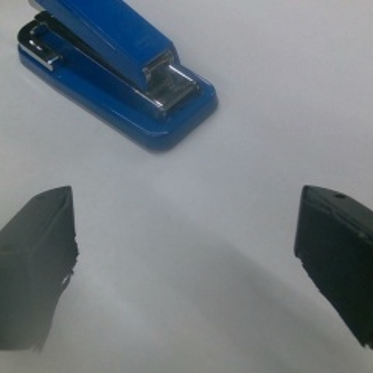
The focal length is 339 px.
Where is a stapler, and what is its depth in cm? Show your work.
Pixel: (117, 65)
Edge pixels: (83, 106), (146, 21)
Span in the image = sqrt((146 - 83)^2 + (106 - 21)^2) = 106 px
True span ≈ 5.5 cm
Depth = focal length * true span / span in the image = 339 * 5.5 / 106 = 17.6 cm
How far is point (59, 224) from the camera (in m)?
0.083
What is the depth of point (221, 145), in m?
0.166
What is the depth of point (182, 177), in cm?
15.9
